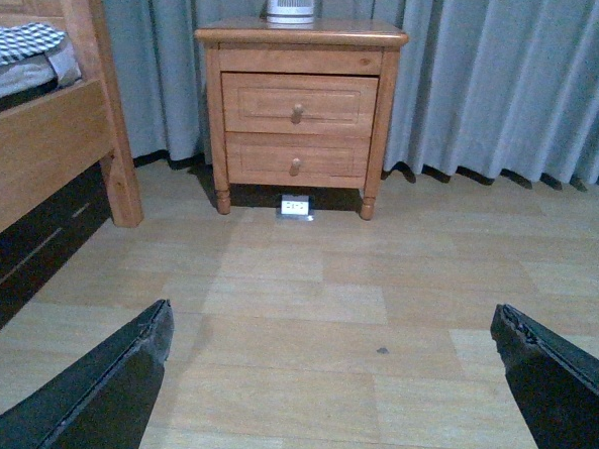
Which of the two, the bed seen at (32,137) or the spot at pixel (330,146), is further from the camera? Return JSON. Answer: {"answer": "spot at pixel (330,146)"}
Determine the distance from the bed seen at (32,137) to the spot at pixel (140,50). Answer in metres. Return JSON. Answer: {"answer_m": 0.652}
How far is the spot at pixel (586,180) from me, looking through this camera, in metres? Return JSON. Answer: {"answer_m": 1.382}
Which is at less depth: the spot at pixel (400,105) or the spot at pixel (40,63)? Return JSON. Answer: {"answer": "spot at pixel (40,63)"}
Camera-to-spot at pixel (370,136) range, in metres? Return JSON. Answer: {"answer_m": 1.020}
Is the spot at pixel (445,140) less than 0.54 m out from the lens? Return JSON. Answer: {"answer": false}
